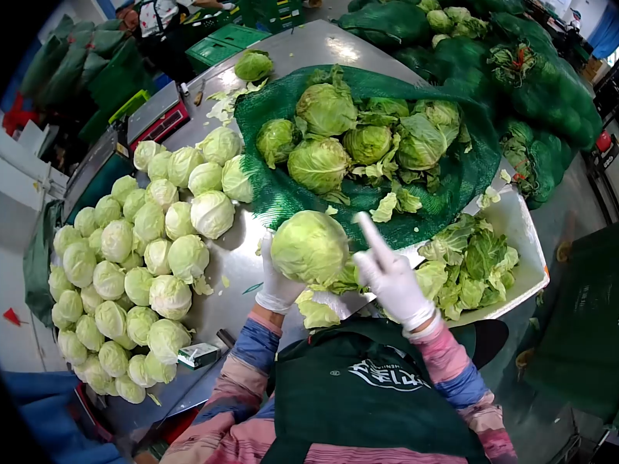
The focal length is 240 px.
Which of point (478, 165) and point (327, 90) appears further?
point (478, 165)

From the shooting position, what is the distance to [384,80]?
620 millimetres

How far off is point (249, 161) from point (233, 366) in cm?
47.9

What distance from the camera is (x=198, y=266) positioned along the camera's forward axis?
0.59m

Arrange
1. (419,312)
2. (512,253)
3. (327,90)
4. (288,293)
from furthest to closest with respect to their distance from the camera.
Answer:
(512,253) → (327,90) → (288,293) → (419,312)

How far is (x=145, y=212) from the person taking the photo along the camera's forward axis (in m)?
0.55

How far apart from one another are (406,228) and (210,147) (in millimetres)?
602

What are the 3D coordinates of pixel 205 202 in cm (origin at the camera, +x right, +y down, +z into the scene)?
(-27.2, -7.7, 57.2)

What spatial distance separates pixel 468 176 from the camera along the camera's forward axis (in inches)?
22.41

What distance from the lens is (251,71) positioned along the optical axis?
0.77m

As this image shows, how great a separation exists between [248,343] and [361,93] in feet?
2.16

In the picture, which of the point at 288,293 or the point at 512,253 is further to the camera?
the point at 512,253

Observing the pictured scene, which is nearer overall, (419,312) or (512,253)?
(419,312)

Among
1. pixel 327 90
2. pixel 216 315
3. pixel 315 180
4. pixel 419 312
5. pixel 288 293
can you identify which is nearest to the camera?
pixel 419 312

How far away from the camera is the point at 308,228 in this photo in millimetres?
308

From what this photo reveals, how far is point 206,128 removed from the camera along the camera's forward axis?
0.80m

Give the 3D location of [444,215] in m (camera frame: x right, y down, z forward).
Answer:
(0.347, -0.045, 0.544)

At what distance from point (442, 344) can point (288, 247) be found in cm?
24.5

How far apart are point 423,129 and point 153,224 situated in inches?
30.45

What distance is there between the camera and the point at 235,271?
2.091ft

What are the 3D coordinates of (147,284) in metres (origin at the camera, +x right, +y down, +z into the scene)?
(-0.472, 0.145, 0.558)

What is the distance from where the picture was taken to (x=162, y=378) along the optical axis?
494mm

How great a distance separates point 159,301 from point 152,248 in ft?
0.53
